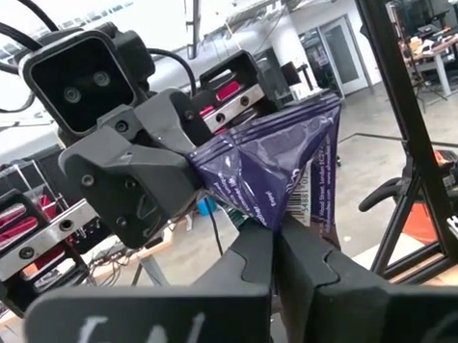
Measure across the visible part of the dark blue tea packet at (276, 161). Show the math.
Physical span ≈ 4.9 cm
Opposite edges: (188, 157), (334, 165)
Apparent span = √((334 - 188)² + (165 - 157)²) = 146 px
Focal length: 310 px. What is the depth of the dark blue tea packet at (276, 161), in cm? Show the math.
Depth = focal length × physical span / apparent span = 310 × 4.9 / 146 = 10.4 cm
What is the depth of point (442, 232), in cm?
63.9
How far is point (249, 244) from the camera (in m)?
0.08
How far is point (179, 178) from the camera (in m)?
0.11
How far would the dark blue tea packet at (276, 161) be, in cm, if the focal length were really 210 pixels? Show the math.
Depth = focal length × physical span / apparent span = 210 × 4.9 / 146 = 7.0 cm
